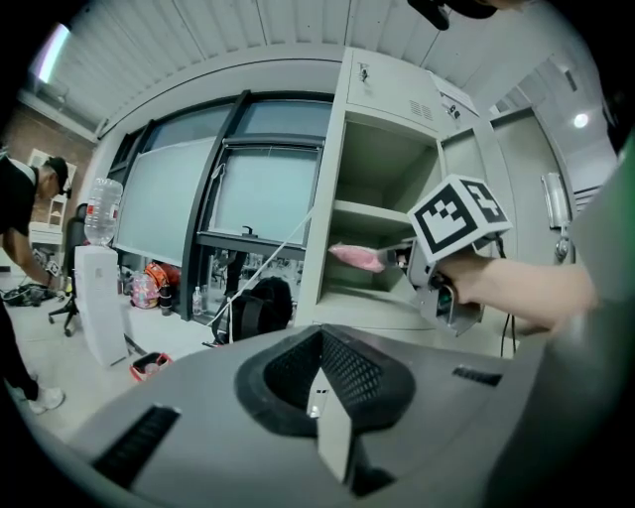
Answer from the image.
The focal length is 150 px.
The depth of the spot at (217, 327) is 25 in.
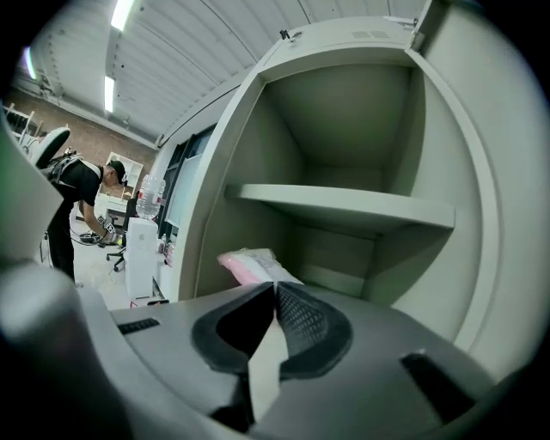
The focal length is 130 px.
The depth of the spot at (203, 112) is 63 in.
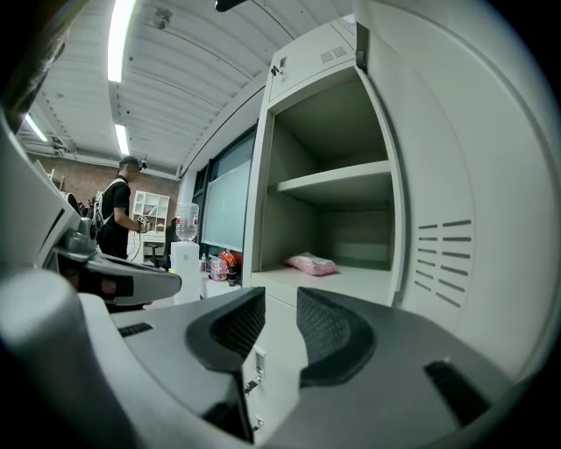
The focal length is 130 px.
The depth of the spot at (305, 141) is 18 in.
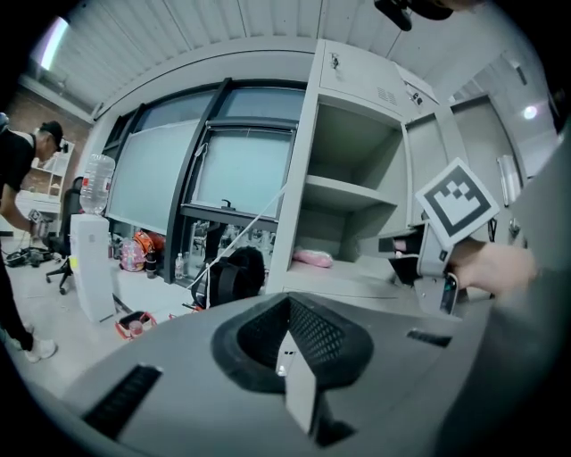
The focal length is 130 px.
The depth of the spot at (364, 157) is 19 in.
